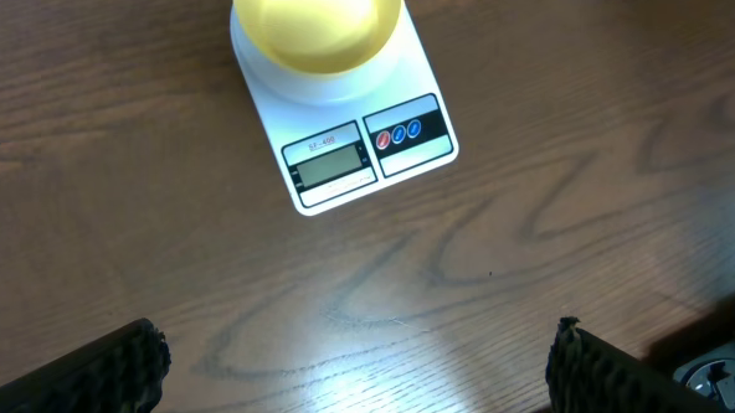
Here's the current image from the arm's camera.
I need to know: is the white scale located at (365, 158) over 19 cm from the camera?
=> yes
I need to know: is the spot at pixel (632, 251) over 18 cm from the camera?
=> yes
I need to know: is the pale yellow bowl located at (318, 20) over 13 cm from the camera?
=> yes
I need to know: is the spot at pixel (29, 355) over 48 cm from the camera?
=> no
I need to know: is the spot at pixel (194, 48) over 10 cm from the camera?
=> yes
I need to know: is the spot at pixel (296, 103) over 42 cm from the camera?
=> no
